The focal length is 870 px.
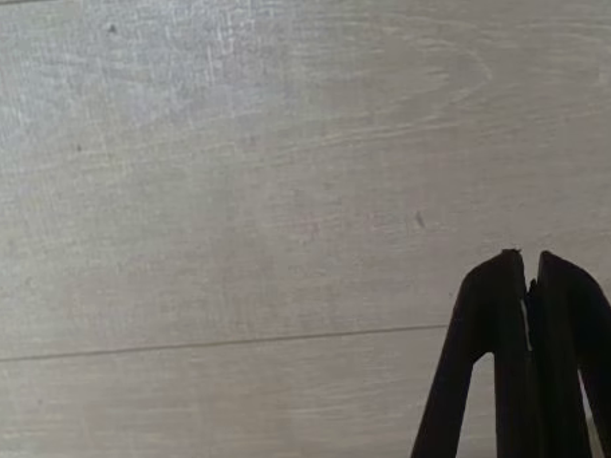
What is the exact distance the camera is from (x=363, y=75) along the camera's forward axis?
0.455 m

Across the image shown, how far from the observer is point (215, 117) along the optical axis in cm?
47.6

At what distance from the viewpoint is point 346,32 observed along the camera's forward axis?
45.0 centimetres

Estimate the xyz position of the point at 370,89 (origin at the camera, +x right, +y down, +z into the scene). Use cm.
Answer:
(3.5, -7.1, 45.7)

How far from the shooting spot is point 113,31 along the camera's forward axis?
1.545 ft

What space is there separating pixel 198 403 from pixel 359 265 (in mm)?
134

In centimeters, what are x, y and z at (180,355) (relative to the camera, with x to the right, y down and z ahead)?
(-7.1, 7.4, 52.4)

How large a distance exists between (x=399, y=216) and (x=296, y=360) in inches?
4.24

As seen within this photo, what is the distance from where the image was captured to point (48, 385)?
21.47 inches

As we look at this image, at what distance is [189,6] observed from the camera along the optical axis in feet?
1.510

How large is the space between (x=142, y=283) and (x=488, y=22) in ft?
0.781

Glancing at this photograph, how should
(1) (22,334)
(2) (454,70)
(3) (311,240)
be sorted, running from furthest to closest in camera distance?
1. (1) (22,334)
2. (3) (311,240)
3. (2) (454,70)

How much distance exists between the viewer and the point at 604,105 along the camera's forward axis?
43.8 cm

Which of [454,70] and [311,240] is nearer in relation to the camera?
[454,70]

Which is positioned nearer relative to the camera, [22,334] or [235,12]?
[235,12]

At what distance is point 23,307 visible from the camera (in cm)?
53.0

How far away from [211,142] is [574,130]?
0.190 m

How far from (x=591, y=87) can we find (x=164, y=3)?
8.57 inches

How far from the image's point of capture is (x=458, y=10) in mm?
437

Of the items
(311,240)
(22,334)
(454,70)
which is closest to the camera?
(454,70)

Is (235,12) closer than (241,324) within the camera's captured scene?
Yes

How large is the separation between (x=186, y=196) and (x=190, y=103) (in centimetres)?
5.0

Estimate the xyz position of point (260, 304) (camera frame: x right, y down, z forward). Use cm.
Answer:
(-2.3, 4.3, 50.5)
